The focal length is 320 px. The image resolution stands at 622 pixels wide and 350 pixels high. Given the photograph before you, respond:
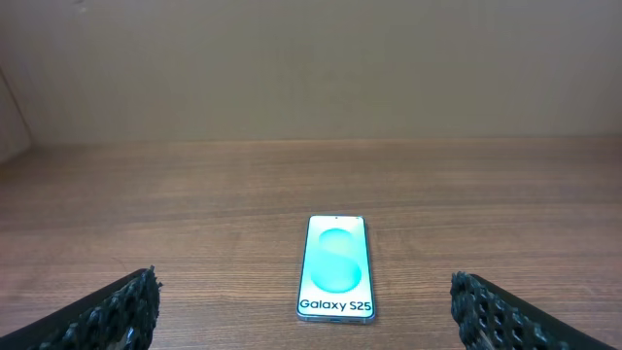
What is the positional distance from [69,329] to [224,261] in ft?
0.951

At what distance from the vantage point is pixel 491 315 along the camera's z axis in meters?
0.079

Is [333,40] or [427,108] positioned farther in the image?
[427,108]

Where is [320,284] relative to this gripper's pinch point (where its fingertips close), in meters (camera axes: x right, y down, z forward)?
(0.009, 0.071, 0.208)

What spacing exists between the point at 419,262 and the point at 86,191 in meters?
0.478

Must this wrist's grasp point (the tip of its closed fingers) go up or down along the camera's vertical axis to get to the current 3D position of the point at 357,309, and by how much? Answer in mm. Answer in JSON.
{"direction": "down", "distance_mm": 84}

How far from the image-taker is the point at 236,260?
1.125 feet

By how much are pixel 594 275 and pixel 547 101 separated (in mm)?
405

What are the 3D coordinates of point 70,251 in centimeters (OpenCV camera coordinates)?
(-27.5, 8.6, 35.6)

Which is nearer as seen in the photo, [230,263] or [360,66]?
[230,263]

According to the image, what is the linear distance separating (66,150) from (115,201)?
264 mm

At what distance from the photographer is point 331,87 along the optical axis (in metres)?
0.578

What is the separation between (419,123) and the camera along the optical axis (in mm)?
615

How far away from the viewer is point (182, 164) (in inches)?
21.09

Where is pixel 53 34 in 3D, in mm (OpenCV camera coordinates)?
(-437, -240, 529)

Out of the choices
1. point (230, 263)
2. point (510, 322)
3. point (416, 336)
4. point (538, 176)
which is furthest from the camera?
point (538, 176)

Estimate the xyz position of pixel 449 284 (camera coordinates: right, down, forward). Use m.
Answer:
(0.136, 0.107, 0.310)

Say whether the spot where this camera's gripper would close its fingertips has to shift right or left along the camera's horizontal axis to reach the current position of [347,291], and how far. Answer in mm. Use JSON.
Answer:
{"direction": "right", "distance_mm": 34}

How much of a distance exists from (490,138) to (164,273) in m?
0.607

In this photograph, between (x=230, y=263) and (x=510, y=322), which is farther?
(x=230, y=263)

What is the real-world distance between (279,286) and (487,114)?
528 millimetres

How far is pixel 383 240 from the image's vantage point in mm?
367

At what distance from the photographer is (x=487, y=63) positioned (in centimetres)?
55.9

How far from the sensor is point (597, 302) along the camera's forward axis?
29.1cm

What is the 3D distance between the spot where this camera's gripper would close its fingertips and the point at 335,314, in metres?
0.200

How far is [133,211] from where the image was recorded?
42.2cm

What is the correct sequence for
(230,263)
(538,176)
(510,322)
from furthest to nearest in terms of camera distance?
1. (538,176)
2. (230,263)
3. (510,322)
